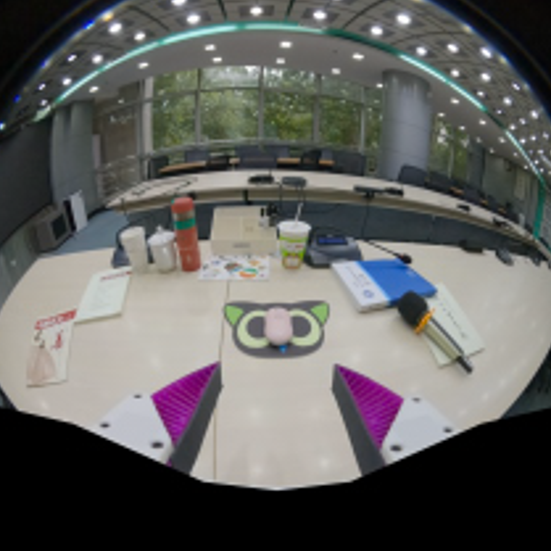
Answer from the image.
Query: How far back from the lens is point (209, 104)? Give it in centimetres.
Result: approx. 390.9 centimetres
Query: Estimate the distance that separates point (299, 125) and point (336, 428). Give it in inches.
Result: approx. 223.9 inches
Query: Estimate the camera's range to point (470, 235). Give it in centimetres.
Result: approx. 224.1 centimetres
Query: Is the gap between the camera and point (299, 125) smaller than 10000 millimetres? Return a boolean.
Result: true
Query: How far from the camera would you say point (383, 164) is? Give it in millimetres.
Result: approx. 3657 millimetres
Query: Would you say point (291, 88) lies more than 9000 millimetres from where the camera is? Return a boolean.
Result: false
